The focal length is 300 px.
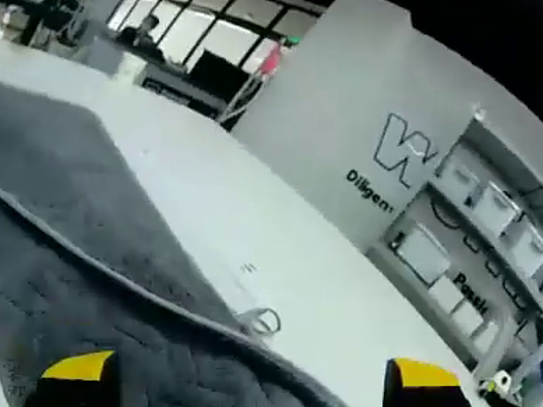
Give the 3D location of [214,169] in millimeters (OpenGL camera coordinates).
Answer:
(-104, 64, -535)

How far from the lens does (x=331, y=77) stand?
2527 millimetres

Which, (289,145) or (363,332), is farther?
(289,145)

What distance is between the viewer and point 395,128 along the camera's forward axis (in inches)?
92.43

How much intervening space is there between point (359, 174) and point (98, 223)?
246.2 cm

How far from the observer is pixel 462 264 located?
2.015 m

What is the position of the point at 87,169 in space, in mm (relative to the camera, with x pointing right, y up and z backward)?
(-170, 35, -236)

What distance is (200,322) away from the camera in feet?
0.568

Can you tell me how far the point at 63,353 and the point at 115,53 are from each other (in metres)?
2.583

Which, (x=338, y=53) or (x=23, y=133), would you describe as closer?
(x=23, y=133)

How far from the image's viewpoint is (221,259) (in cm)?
27.8

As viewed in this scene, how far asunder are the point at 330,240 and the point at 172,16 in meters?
5.357

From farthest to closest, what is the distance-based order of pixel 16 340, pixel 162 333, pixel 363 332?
pixel 363 332 > pixel 162 333 > pixel 16 340

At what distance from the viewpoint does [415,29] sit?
2258 mm

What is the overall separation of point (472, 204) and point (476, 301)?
874 mm

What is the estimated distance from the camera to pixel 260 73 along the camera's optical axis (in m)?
2.535

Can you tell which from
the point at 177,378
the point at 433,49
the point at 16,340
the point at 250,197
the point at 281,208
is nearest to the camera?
the point at 16,340

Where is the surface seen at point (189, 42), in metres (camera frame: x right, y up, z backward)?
(-1.226, 2.585, -4.046)

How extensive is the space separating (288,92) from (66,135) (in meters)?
2.629

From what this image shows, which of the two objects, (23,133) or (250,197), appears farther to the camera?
(250,197)

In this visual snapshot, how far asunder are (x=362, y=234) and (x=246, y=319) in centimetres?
234.0

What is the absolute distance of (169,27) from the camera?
4.302 metres

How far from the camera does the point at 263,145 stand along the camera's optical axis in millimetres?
2780
